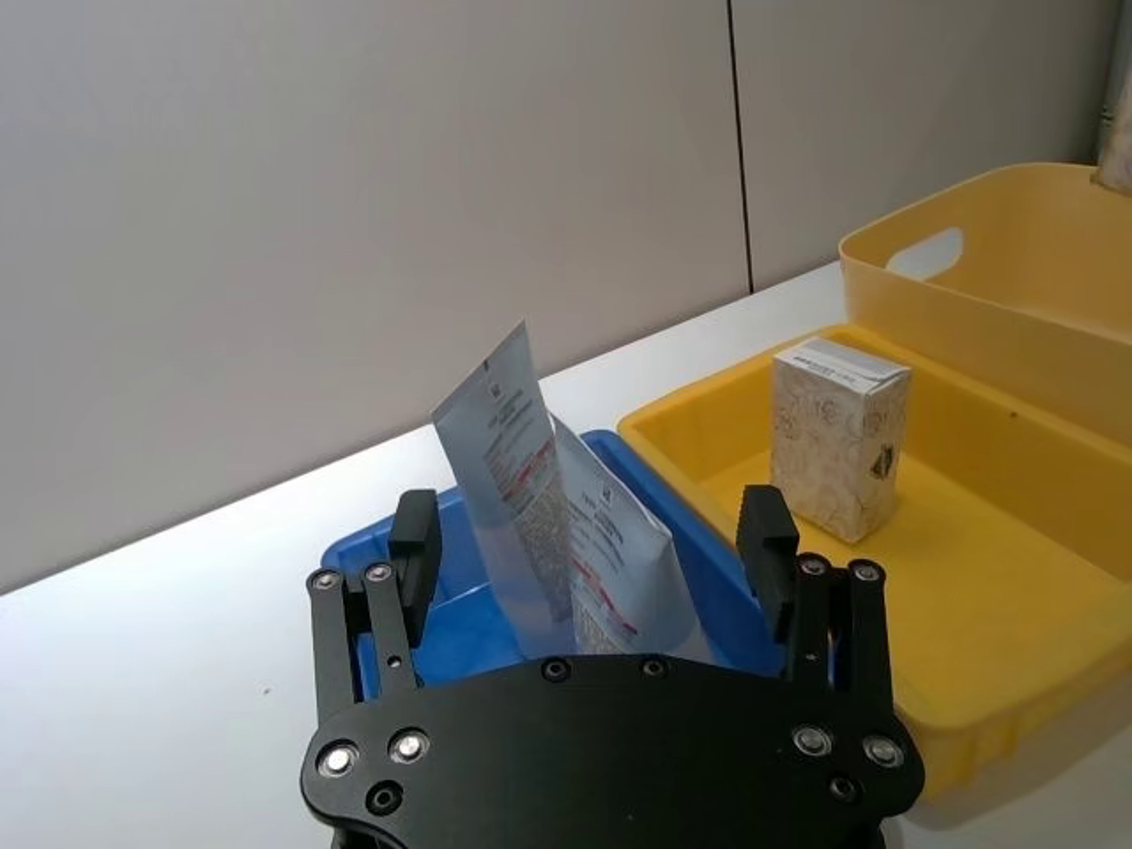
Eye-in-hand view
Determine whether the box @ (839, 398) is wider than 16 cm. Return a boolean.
False
